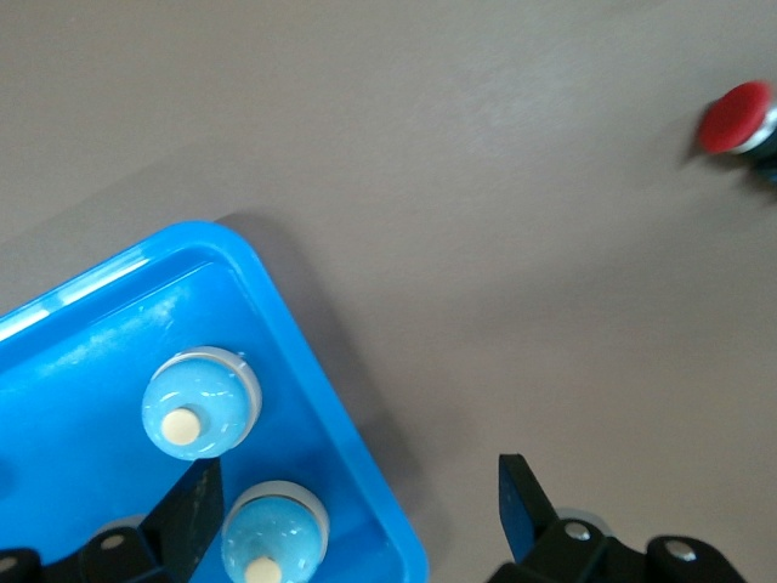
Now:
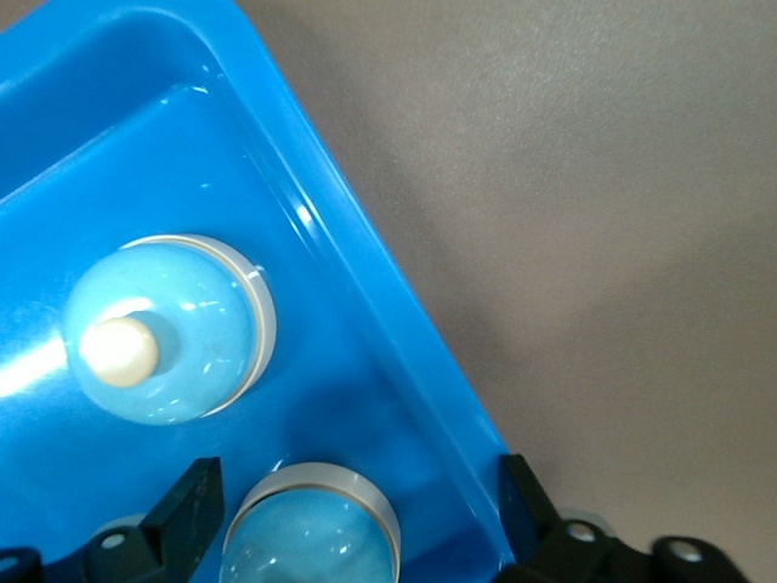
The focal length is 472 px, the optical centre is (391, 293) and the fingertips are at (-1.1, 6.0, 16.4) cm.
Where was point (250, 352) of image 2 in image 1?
[248, 417]
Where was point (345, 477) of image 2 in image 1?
[299, 491]
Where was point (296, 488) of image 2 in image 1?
[270, 497]
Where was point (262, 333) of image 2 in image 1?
[254, 405]
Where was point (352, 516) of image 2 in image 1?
[301, 515]
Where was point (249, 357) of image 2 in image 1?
[247, 420]
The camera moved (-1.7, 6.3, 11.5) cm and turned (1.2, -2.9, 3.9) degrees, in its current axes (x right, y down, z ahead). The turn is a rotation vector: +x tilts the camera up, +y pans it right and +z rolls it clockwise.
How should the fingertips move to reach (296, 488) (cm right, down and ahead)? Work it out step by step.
Same point in image 1: (270, 497)
Lens distortion: small
Corrected for the turn = (270, 497) rotated by (-1.2, 2.9, -3.9) degrees = (309, 514)
Disparity in y = 514 − 488 = 26 px
Pixels from centre = 514 − 293 = 221 px
Depth = (focal length × move down − pixels from centre × move ahead) ÷ disparity = (472 × 6.3 − 221 × 11.5) ÷ 26 = (2973.6 − 2541.5) ÷ 26 = 432.1 ÷ 26 = 16.6 cm
Right of the camera = (x − centre x) × depth ÷ focal length = (296 − 391) × 16.6 ÷ 472 = -3.3 cm
Down from the camera = (y − centre y) × depth ÷ focal length = (488 − 293) × 16.6 ÷ 472 = 6.9 cm
Offset = (right, down, depth) − fingertips = (-3.3, 6.9, 16.6) − (-1.1, 6.0, 16.4) = (-2.2, 0.9, 0.2) cm
If I closed now, would that point be between the fingertips? maybe
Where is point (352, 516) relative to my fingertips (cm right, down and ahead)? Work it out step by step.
Same point in image 1: (301, 515)
Lens distortion: small, but the parallax is too slight for a reliable depth
Depth ≈ 15.3 cm
Right of the camera = (x − centre x) × depth ÷ focal length = (352 − 391) × 15.3 ÷ 472 = -1.3 cm
Down from the camera = (y − centre y) × depth ÷ focal length = (516 − 293) × 15.3 ÷ 472 = 7.2 cm
Offset = (right, down, depth) − fingertips = (-1.3, 7.2, 15.3) − (-1.1, 6.0, 16.4) = (-0.2, 1.2, -1.1) cm
If I closed now, would that point be between the fingertips? maybe
